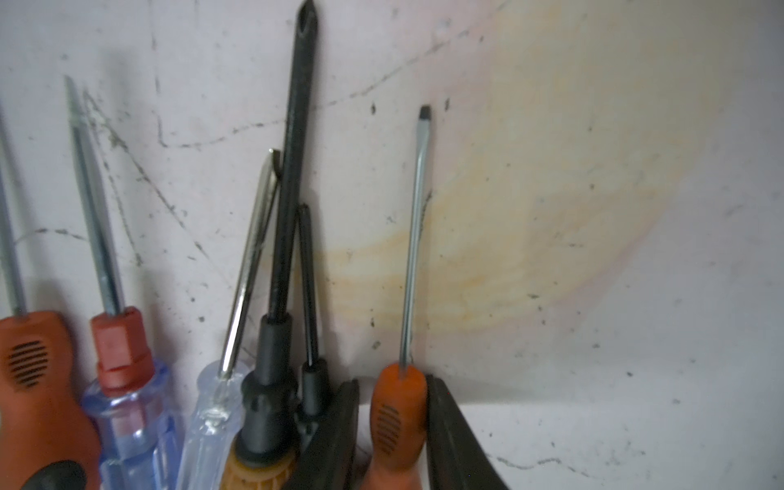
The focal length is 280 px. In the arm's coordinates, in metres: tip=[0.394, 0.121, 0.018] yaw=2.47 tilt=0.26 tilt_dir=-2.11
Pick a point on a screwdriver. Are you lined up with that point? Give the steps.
Screwdriver: at (399, 415)
Spot straight below the gripper: (389, 397)
Gap right in the image ≈ 0.003 m
Gap up in the image ≈ 0.006 m, after correcting for the viewing angle (in raw pixels, the point is below the landing spot)
Image right, in the arm's axes = (cos(yaw), sin(yaw)) = (cos(2.47), sin(2.47)) = (-0.783, 0.622)
Image up, in the arm's axes = (-sin(yaw), cos(yaw)) = (-0.622, -0.783)
Move = gap right × image right + gap up × image up = 0.003 × (-0.783, 0.622) + 0.006 × (-0.622, -0.783) = (-0.006, -0.003) m
Goal = tip + move = (0.394, 0.121) + (-0.006, -0.003) = (0.388, 0.118) m
Distance to move = √((-0.006)² + (-0.003)²) = 0.007 m
Lined up (within 0.02 m)? 0.007 < 0.02, so yes
